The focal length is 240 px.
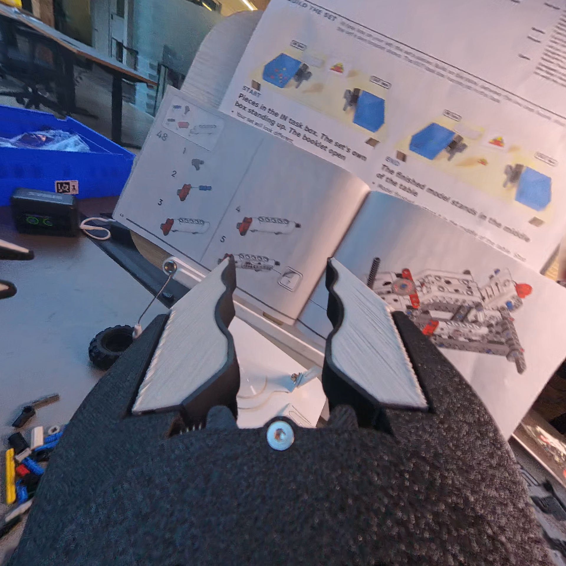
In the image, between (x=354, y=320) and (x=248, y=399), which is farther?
(x=248, y=399)

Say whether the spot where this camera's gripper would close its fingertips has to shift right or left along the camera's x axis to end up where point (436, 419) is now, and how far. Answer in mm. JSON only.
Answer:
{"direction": "right", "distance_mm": 38}

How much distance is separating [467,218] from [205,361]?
0.676 feet

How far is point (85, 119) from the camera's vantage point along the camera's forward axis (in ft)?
9.981

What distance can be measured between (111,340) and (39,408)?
0.269 feet

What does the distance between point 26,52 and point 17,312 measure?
3652 mm

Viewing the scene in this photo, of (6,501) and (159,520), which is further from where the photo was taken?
(6,501)

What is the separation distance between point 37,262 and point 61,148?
13.00 inches

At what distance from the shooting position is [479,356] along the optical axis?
167 mm

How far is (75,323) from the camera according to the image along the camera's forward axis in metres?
0.299

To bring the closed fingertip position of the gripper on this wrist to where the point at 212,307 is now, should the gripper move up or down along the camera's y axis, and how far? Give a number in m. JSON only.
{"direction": "down", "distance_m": 0.024}

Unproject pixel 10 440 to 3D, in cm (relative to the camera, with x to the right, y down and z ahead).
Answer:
(-22.6, 13.1, 19.7)

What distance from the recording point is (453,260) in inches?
6.43

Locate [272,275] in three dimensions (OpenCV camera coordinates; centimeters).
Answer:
(-0.9, -0.6, 19.4)

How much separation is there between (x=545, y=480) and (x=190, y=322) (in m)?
0.351

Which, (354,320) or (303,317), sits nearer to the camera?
(354,320)

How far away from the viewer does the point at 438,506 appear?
4.2 cm

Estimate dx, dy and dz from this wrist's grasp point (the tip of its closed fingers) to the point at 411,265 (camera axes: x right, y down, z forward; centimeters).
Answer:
(9.1, 0.2, 1.4)

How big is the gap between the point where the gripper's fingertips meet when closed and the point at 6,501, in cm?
27.1

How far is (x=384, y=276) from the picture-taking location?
17.0 cm

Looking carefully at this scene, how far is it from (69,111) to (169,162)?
4.238 metres

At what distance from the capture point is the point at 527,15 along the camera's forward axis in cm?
17.9

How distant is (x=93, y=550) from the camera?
3.8cm

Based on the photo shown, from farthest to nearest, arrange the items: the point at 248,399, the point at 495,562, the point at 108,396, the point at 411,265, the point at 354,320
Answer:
1. the point at 248,399
2. the point at 411,265
3. the point at 354,320
4. the point at 108,396
5. the point at 495,562

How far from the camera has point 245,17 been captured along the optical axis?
199 millimetres

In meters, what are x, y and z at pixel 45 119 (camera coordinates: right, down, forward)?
(-0.537, -0.370, 0.537)

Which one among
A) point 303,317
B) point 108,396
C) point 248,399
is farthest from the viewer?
point 248,399
